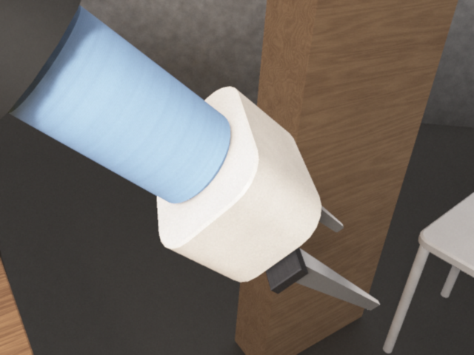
- Between the point at (158,3) and the point at (87,273), which is at greater depth?
- The point at (158,3).
- Can you tell how far the point at (150,295) is from the camera? Round it.
- 1.6 m.
- Which is more close to camera, the point at (465,291) or the point at (162,133)?
- The point at (162,133).
- Distance between the point at (270,219) and the point at (465,291) please
Round it.
- 1.8 m.
- How far is the point at (162,133) from the point at (87,273)? Round it.
- 1.6 m.
- how far away is the point at (55,97) from the point at (150,295)
Round it.
- 1.5 m.
- Need the farther of the point at (270,219) and the point at (55,97) from the camera.
- The point at (270,219).
